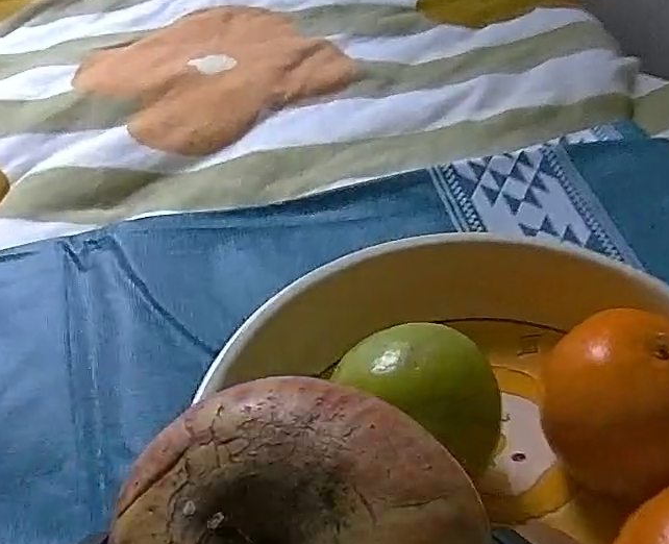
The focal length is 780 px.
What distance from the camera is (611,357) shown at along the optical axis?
0.217 meters

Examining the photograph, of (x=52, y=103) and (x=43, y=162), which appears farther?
(x=52, y=103)

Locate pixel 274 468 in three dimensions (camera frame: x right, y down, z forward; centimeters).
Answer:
(-0.9, 3.0, 11.6)

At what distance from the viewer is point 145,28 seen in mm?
863

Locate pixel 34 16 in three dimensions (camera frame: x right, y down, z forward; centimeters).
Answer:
(-37.6, -33.6, 90.7)

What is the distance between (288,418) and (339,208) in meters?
0.231

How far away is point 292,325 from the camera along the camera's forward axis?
255 mm

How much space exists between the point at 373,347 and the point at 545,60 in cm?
65.5

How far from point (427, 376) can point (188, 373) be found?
10.2 centimetres

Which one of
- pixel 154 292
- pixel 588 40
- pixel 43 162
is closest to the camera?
pixel 154 292

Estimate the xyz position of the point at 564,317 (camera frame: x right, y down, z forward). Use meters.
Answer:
(0.085, 0.016, 0.280)

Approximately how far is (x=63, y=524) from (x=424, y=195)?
21.1 cm

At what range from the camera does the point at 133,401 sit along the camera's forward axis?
0.264m

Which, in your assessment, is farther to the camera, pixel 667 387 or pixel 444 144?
pixel 444 144

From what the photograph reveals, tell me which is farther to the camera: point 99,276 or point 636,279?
point 99,276

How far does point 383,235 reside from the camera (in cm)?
33.3

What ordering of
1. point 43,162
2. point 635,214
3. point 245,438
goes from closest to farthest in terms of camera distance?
point 245,438, point 635,214, point 43,162

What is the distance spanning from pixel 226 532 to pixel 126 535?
0.017 m

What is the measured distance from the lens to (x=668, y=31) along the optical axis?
3.233 feet

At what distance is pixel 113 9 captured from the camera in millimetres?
904

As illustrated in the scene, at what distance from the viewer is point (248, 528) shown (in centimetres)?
11.5

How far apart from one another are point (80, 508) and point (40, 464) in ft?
0.078

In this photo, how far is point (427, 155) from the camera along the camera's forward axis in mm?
694
